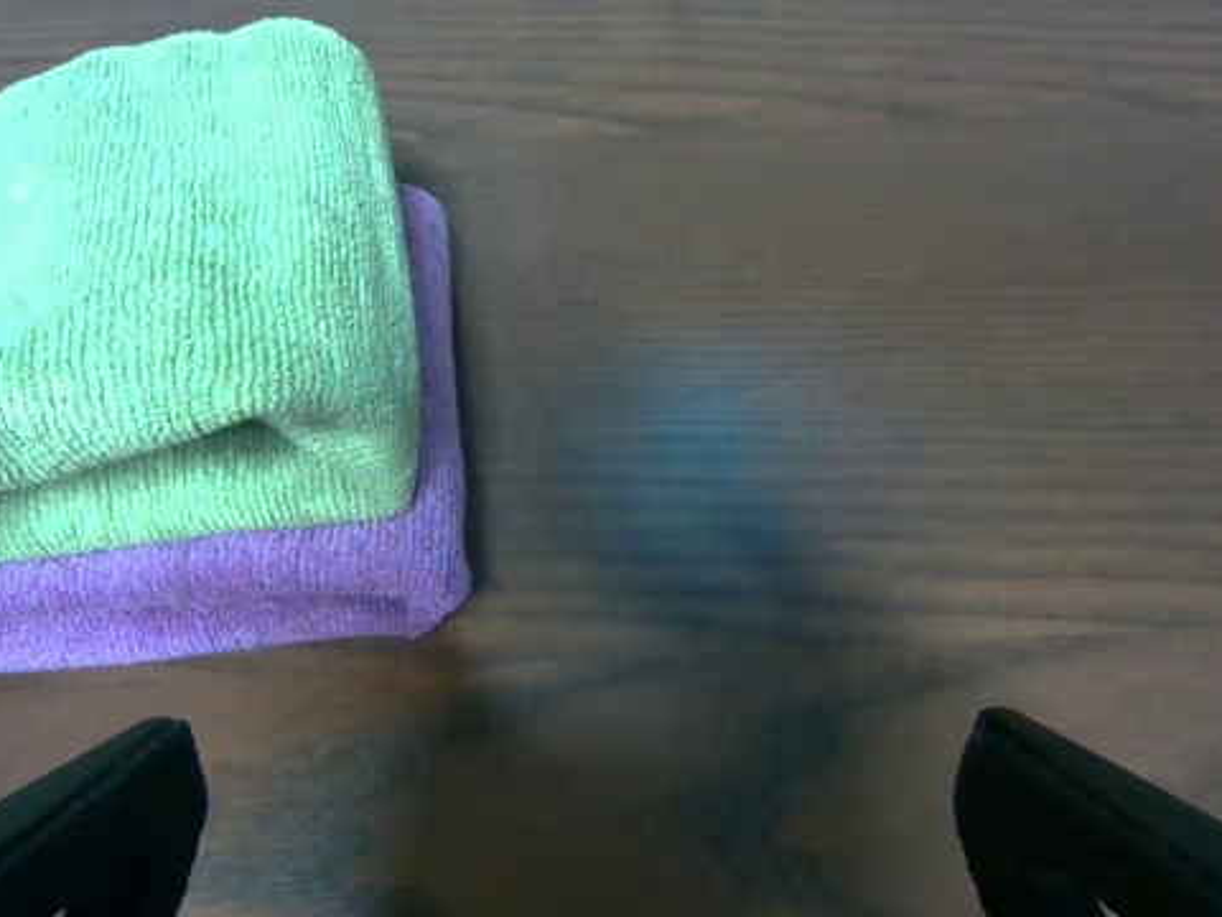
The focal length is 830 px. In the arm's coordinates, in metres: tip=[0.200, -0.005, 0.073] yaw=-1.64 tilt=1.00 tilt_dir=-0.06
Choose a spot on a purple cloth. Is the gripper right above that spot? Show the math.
Purple cloth: at (243, 589)
Going straight down, the gripper lands at: (557, 842)
Error right in the image ≈ -0.065 m
Error up in the image ≈ 0.044 m
Image right, in the arm's axes = (cos(yaw), sin(yaw)) = (cos(-1.64), sin(-1.64)) = (-0.069, -0.998)
Image up, in the arm's axes = (-sin(yaw), cos(yaw)) = (0.998, -0.069)
Move = error right × image right + error up × image up = -0.065 × (-0.069, -0.998) + 0.044 × (0.998, -0.069) = (0.048, 0.062) m
Target = tip + move = (0.200, -0.005) + (0.048, 0.062) = (0.248, 0.057) m
Distance to move = √(0.048² + 0.062²) = 0.078 m
Lined up (within 0.02 m)? 0.078 ≥ 0.02, so no
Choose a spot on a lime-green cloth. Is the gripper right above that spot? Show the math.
Lime-green cloth: at (80, 317)
Going straight down, the gripper lands at: (557, 842)
Error right in the image ≈ -0.079 m
Error up in the image ≈ 0.069 m
Image right, in the arm's axes = (cos(yaw), sin(yaw)) = (cos(-1.64), sin(-1.64)) = (-0.069, -0.998)
Image up, in the arm's axes = (-sin(yaw), cos(yaw)) = (0.998, -0.069)
Move = error right × image right + error up × image up = -0.079 × (-0.069, -0.998) + 0.069 × (0.998, -0.069) = (0.074, 0.074) m
Target = tip + move = (0.200, -0.005) + (0.074, 0.074) = (0.274, 0.069) m
Distance to move = √(0.074² + 0.074²) = 0.105 m
Lined up (within 0.02 m)? 0.105 ≥ 0.02, so no
